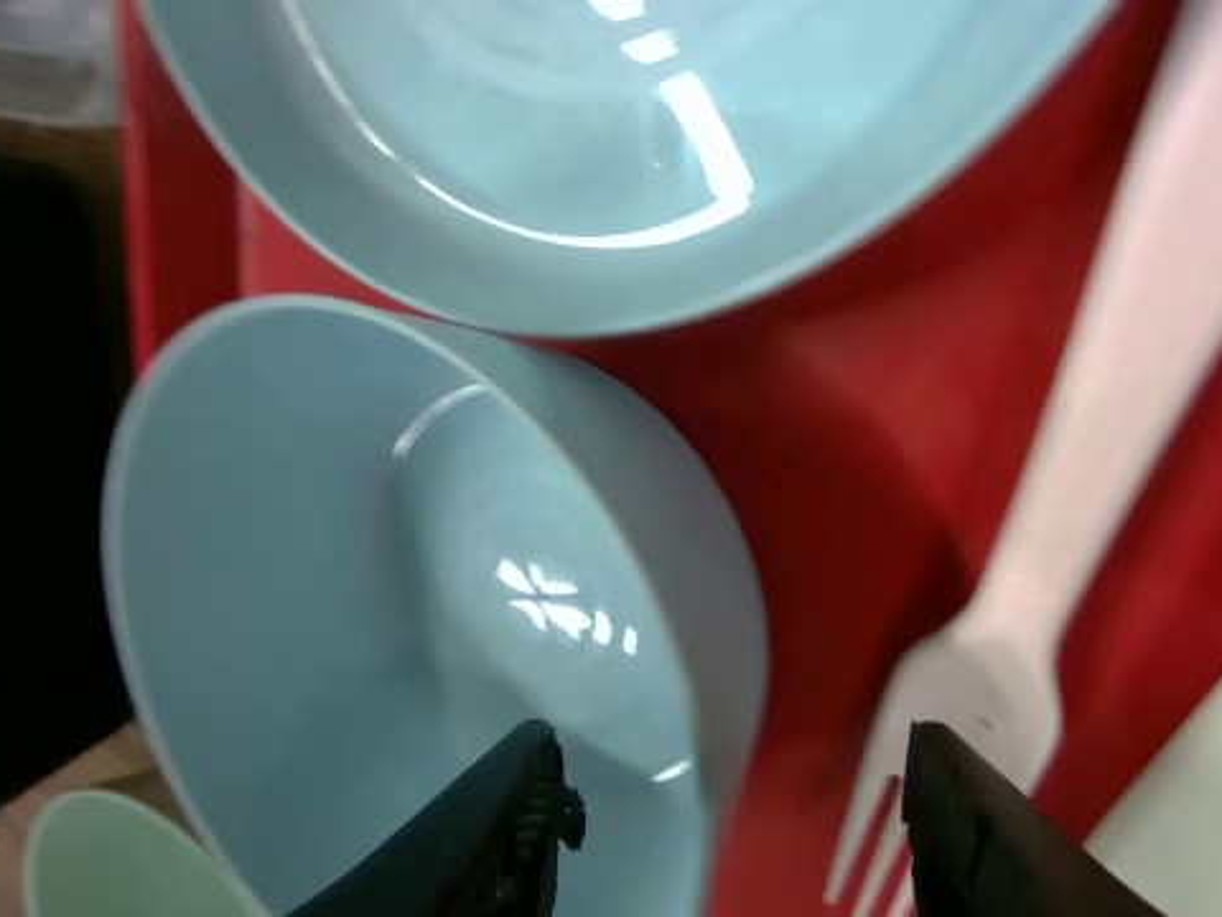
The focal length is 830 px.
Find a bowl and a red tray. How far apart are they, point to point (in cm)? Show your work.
Bowl: pixel (426, 559), depth ≈ 16.6 cm
Red tray: pixel (851, 396), depth ≈ 12.6 cm
Gap across the image ≈ 8.5 cm
Depth gap = 16.6 − 12.6 = 4.0 cm
Straight-line distance = √(gap across the image² + depth gap²) = √(8.5² + 4.0²) = 9.4 cm
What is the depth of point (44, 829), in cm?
17.9
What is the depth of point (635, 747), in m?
0.16
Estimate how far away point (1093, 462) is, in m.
0.10
